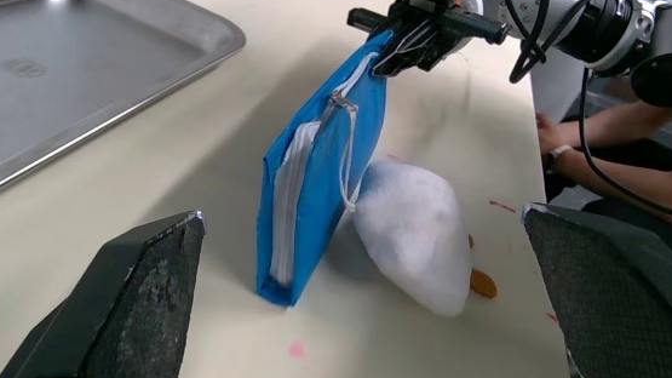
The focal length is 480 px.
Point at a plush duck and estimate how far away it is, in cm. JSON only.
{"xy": [413, 232], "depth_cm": 22.7}
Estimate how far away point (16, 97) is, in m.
0.294
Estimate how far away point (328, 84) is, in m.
0.227
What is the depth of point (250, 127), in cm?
33.3
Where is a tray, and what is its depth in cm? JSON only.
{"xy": [55, 67], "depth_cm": 33.2}
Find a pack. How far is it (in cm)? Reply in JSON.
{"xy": [322, 176], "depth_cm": 21.1}
